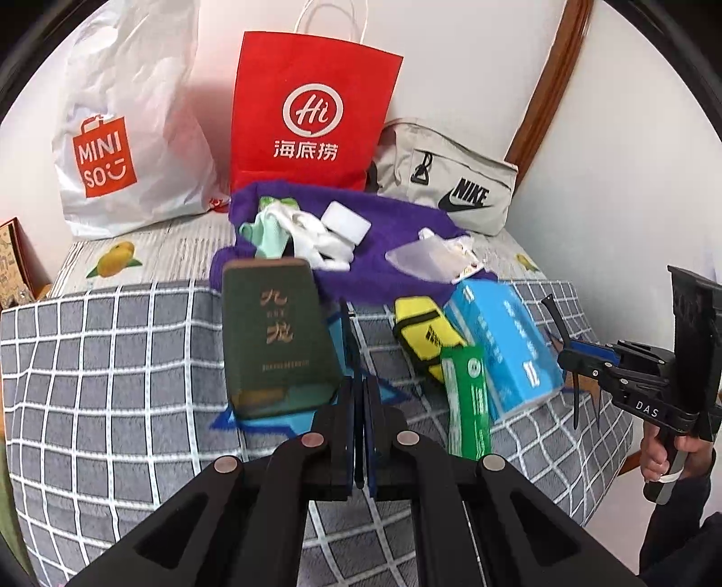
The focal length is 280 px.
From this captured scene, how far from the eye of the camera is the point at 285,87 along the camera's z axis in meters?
0.270

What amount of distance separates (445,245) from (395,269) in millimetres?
105

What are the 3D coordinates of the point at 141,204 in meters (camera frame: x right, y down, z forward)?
(-0.269, -0.137, 0.249)

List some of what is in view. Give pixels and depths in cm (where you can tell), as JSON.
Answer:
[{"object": "Miniso bag", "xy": [131, 131]}, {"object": "purple cloth", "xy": [383, 211], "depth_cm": 44.0}, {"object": "dark green box", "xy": [275, 334], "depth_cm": 18.5}, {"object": "blue tissue pack", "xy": [501, 343], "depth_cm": 25.3}, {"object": "yellow pouch", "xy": [419, 329], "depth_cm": 28.1}, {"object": "red paper bag", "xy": [311, 113], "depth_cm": 31.2}]

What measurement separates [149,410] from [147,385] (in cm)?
2.2

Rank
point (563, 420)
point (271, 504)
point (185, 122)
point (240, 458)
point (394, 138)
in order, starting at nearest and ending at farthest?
1. point (271, 504)
2. point (240, 458)
3. point (185, 122)
4. point (563, 420)
5. point (394, 138)

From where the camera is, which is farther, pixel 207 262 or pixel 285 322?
pixel 207 262

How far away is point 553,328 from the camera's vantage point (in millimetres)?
396

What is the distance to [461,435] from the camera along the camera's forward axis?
0.215 meters

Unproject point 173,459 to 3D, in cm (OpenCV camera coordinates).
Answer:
(-13.8, 11.0, 15.4)

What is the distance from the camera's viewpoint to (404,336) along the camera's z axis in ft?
0.885

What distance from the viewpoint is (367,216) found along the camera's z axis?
0.432m

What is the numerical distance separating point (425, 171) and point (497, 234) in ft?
0.890

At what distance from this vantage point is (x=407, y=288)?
0.989 ft

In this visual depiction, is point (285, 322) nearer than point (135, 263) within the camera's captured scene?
Yes

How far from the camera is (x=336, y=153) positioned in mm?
375

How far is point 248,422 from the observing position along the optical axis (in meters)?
0.198

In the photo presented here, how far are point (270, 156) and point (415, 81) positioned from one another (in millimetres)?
349
